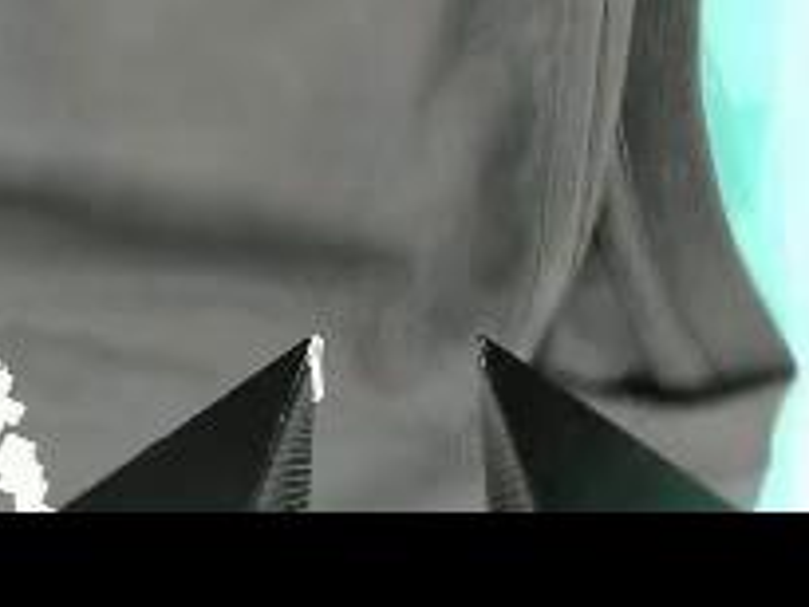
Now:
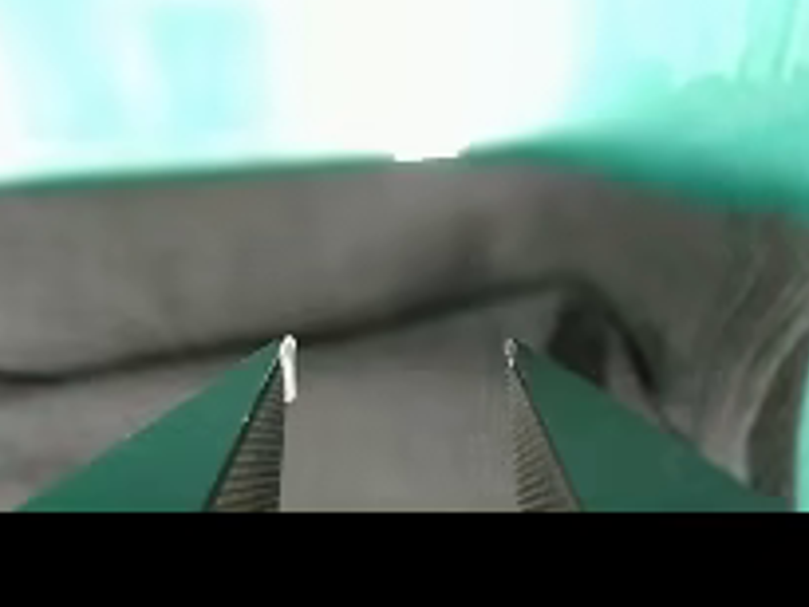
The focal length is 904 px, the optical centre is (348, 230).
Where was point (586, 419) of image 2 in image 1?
on the gripper
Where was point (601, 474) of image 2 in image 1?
on the gripper
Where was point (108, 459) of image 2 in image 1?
on the gripper
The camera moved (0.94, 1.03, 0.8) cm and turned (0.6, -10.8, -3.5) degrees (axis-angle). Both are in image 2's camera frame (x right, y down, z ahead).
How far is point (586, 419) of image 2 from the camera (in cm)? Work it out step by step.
In image 1: it moves with the camera, so can't triangulate
Depth ≈ 12.9 cm
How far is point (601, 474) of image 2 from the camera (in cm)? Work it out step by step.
In image 1: it moves with the camera, so can't triangulate
Depth ≈ 11.6 cm
